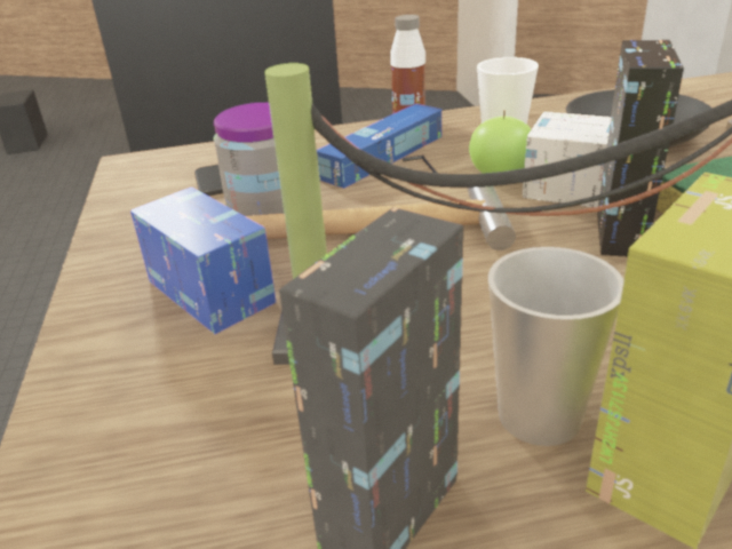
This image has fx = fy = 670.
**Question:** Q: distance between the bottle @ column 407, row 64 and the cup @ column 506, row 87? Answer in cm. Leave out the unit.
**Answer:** 14.9

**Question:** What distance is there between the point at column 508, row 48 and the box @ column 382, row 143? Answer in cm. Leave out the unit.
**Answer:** 198.3

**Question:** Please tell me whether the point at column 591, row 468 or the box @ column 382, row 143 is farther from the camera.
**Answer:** box @ column 382, row 143

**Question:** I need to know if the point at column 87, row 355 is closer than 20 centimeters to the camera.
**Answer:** No

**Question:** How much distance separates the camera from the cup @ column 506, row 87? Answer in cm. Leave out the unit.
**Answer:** 77.8

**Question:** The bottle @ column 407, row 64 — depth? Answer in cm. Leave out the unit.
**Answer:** 86.6

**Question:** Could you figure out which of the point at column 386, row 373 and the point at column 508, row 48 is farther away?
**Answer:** point at column 508, row 48

